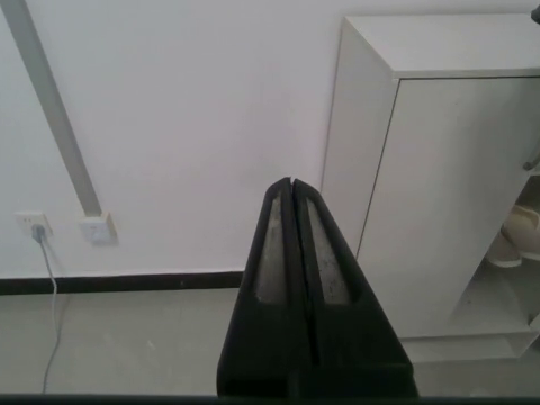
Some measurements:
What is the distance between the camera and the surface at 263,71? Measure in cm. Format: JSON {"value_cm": 69.1}
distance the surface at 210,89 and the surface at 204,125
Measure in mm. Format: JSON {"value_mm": 78}
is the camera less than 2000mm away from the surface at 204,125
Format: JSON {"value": true}
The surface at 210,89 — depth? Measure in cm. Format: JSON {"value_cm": 70.6}
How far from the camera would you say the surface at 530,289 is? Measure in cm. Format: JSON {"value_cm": 86.9}
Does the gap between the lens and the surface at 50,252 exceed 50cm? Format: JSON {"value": true}
